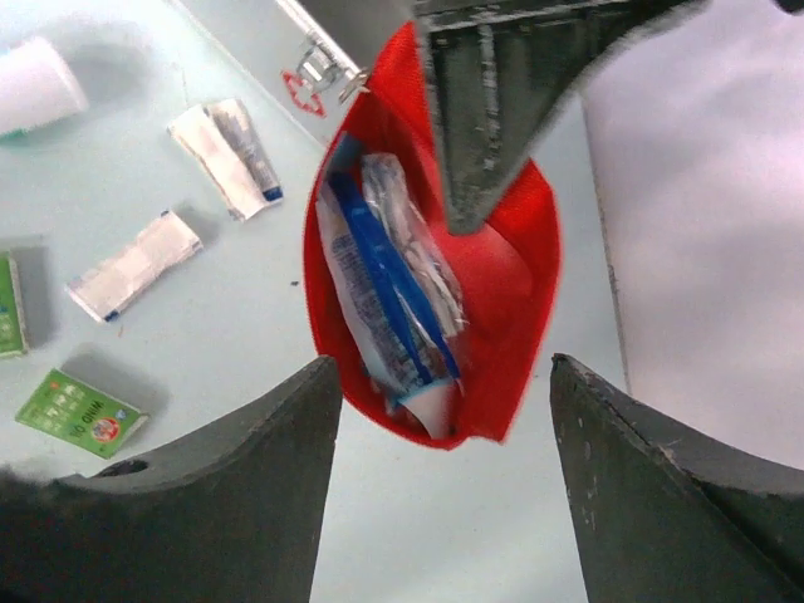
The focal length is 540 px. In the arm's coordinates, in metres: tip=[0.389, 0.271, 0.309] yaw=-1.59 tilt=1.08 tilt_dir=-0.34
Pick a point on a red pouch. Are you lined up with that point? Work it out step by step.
Red pouch: at (503, 260)
Going straight down, the gripper lands at: (245, 361)
Gap right in the image ≈ 0.061 m
Gap up in the image ≈ 0.043 m
Image right, in the arm's axes = (cos(yaw), sin(yaw)) = (cos(-1.59), sin(-1.59)) = (-0.019, -1.000)
Image up, in the arm's axes = (-sin(yaw), cos(yaw)) = (1.000, -0.019)
Move = gap right × image right + gap up × image up = 0.061 × (-0.019, -1.000) + 0.043 × (1.000, -0.019) = (0.042, -0.062) m
Target = tip + move = (0.389, 0.271) + (0.042, -0.062) = (0.431, 0.209) m
Distance to move = √(0.042² + (-0.062)²) = 0.075 m
Lined up (within 0.02 m)? 0.075 ≥ 0.02, so no
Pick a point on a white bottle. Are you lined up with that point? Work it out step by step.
White bottle: at (0, 94)
Going straight down, the gripper lands at: (245, 361)
Gap right in the image ≈ -0.147 m
Gap up in the image ≈ 0.151 m
Image right, in the arm's axes = (cos(yaw), sin(yaw)) = (cos(-1.59), sin(-1.59)) = (-0.019, -1.000)
Image up, in the arm's axes = (-sin(yaw), cos(yaw)) = (1.000, -0.019)
Move = gap right × image right + gap up × image up = -0.147 × (-0.019, -1.000) + 0.151 × (1.000, -0.019) = (0.154, 0.144) m
Target = tip + move = (0.389, 0.271) + (0.154, 0.144) = (0.543, 0.415) m
Distance to move = √(0.154² + 0.144²) = 0.211 m
Lined up (within 0.02 m)? 0.211 ≥ 0.02, so no
